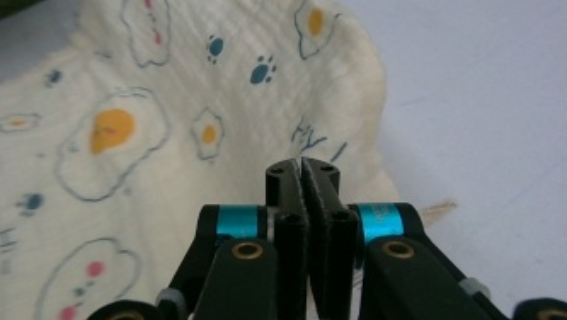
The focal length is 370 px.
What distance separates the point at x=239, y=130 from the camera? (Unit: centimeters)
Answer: 18.4
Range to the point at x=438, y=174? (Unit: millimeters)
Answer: 191
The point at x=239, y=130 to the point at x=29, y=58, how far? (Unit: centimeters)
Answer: 23.5
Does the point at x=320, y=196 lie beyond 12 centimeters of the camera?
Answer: no
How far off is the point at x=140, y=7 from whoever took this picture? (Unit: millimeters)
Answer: 238
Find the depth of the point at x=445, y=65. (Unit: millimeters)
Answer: 235
